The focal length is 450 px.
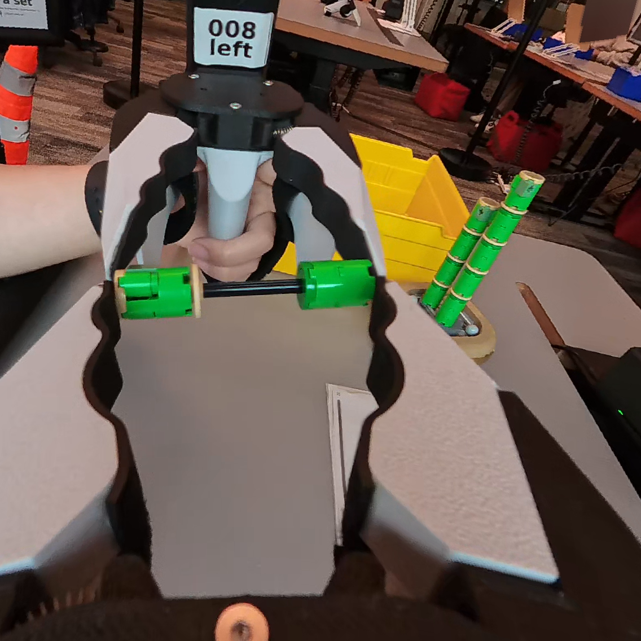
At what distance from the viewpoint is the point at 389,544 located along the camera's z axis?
72 millimetres

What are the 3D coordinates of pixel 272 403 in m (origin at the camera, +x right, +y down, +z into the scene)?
(-0.041, 0.065, 0.356)

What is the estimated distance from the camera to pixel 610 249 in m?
2.951

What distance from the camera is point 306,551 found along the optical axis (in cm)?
27.9

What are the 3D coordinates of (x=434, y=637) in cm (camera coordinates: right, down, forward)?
(1.2, 3.5, 5.3)

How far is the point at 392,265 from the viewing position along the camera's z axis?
48.5cm

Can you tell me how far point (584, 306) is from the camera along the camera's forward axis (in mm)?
640

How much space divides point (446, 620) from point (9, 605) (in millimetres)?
52

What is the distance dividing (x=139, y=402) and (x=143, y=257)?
169mm

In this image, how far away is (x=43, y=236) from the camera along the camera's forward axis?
0.975 ft

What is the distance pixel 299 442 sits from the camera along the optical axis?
33.7cm

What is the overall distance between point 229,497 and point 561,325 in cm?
46.2

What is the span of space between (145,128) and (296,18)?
158.8 cm

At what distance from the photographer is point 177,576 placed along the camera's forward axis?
0.795 ft

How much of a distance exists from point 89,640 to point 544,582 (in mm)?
56

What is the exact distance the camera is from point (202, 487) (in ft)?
0.936

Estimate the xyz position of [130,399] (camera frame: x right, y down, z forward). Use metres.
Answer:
(-0.141, 0.058, 0.315)
